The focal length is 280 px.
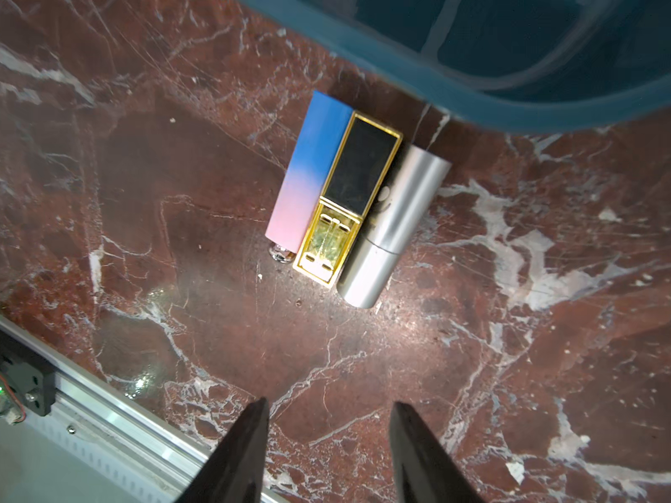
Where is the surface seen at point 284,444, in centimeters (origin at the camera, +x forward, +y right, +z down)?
(22.1, -4.0, 14.2)

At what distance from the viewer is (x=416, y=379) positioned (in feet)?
0.570

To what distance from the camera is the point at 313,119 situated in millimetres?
124

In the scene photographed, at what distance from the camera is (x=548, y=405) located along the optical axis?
0.521 feet

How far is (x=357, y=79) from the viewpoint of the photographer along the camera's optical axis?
132 millimetres

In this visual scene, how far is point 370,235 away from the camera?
0.132 meters

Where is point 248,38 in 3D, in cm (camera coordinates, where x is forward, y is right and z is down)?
(13.7, -4.3, -9.7)

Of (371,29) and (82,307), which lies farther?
(82,307)

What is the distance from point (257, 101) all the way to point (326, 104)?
4.6cm

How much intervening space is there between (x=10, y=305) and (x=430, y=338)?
1.229 ft

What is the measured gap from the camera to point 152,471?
279 mm

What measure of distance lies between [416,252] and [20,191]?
11.43 inches

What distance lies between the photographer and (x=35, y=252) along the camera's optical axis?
225mm

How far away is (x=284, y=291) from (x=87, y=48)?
17.3 cm

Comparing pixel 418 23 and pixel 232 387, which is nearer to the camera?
pixel 418 23

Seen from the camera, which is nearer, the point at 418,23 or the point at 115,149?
the point at 418,23

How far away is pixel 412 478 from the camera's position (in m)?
0.075
